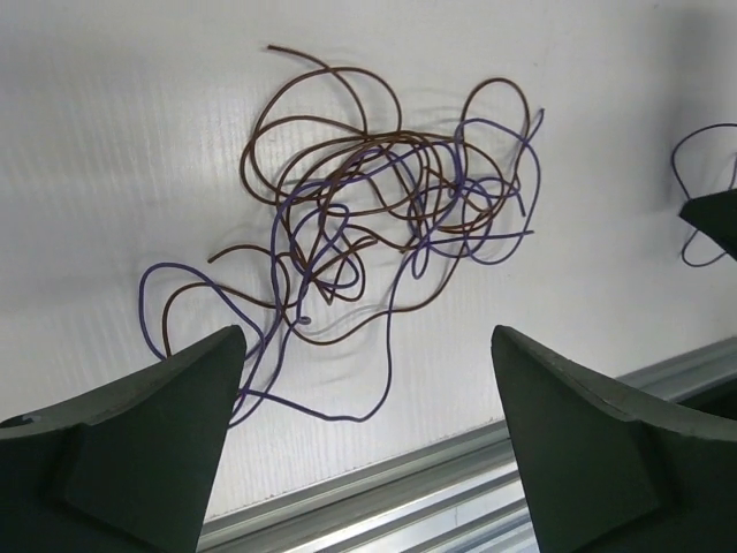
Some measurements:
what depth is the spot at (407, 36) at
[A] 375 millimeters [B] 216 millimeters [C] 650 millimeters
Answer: [B]
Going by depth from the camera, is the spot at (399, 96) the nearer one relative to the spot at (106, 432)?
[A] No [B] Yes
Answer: [A]
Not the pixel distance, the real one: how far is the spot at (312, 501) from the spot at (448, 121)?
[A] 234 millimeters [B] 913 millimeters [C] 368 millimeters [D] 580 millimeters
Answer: [A]
